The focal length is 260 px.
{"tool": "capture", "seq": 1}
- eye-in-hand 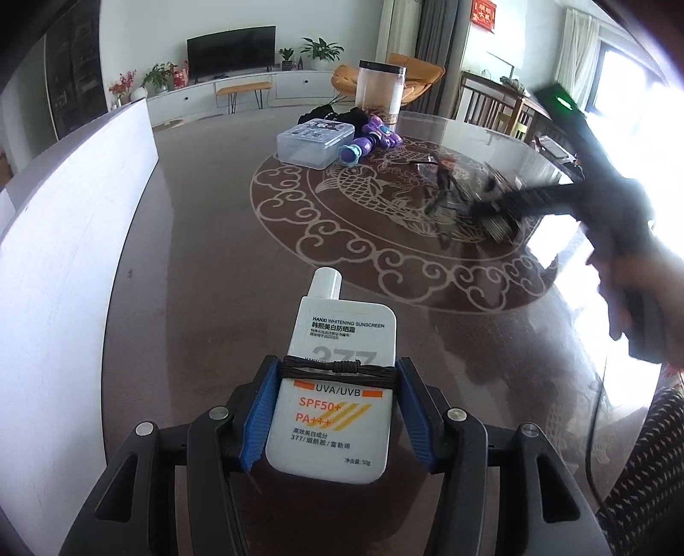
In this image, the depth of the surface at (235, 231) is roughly 0.189 m.
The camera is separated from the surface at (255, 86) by 1.761 m.
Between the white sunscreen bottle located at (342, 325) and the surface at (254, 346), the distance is 0.051 m.
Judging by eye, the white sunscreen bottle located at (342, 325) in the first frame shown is 0.120 m from the camera.
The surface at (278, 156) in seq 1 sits 0.274 m from the camera.
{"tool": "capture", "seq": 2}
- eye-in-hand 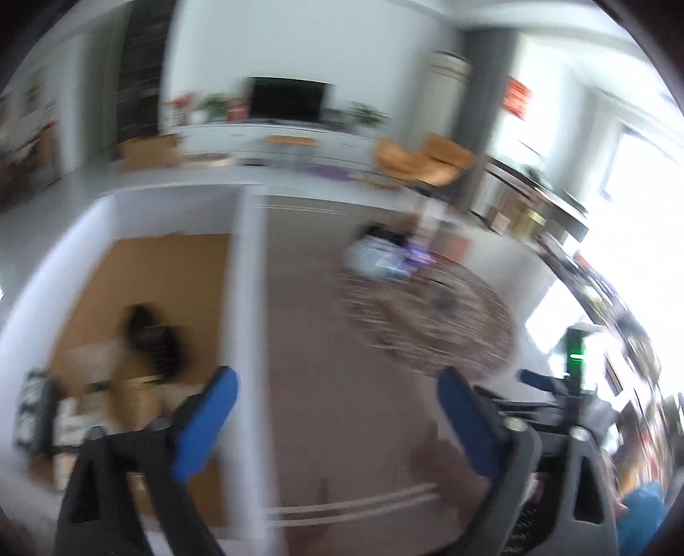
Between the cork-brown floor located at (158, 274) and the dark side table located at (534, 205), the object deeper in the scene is the dark side table.
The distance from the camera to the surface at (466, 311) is 0.442 m.
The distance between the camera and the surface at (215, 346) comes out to 0.306 m.
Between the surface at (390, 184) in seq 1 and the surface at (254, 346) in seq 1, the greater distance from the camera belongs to the surface at (390, 184) in seq 1.
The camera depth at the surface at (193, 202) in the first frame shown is 0.212 m.
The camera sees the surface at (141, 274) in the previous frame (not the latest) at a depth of 0.158 m.
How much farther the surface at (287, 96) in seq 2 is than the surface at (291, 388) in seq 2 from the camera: 1.966 m.
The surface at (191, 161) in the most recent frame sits 2.136 m from the camera.
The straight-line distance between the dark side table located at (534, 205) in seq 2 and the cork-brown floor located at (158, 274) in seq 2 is 2.744 m.
